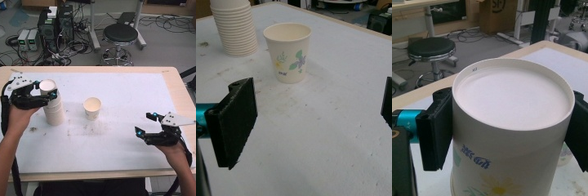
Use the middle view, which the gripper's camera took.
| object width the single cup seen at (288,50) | 0.058 m |
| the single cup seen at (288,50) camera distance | 0.255 m |
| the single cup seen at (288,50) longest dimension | 0.096 m |
